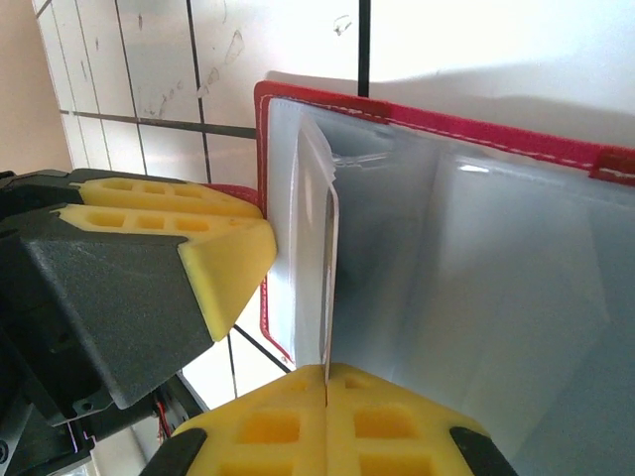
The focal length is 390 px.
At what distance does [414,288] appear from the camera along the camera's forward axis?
9.6 centimetres

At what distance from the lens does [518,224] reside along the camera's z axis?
0.240 ft

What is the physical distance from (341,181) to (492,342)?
0.05 m

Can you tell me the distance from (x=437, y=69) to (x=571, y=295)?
52mm

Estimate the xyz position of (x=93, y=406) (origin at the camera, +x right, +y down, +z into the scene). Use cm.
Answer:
(-6.9, 5.0, 11.9)

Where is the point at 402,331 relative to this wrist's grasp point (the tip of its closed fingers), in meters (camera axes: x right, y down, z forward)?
(0.020, -0.011, 0.010)

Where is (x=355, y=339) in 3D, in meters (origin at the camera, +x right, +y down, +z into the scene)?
(0.011, 0.027, 0.109)

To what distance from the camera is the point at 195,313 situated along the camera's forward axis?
11.4 cm

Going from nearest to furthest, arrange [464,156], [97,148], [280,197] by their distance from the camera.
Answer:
[464,156]
[280,197]
[97,148]

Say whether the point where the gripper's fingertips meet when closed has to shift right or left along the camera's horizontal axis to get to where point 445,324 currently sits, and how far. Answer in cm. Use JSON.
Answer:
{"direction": "right", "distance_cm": 2.8}

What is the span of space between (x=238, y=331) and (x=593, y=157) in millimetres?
176

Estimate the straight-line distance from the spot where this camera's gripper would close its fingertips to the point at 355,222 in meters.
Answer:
0.04

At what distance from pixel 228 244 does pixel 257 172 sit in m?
0.04

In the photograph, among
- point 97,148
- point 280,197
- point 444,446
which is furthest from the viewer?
point 97,148

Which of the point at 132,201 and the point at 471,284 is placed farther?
the point at 132,201

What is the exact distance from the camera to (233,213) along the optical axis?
5.54 inches

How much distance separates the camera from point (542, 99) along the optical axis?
6.9 centimetres

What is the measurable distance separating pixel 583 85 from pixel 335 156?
0.186ft

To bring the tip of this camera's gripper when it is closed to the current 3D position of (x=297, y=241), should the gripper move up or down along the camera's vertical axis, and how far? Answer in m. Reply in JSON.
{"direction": "up", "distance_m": 0.035}

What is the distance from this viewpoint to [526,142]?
0.233 feet

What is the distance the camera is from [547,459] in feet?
0.27

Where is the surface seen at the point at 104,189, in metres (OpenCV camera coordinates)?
(-0.070, -0.017, 0.129)

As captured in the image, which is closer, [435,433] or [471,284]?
[435,433]

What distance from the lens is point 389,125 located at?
0.09 metres

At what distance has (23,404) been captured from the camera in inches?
4.52

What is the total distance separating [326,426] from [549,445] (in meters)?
0.05

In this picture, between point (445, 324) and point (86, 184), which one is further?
point (86, 184)
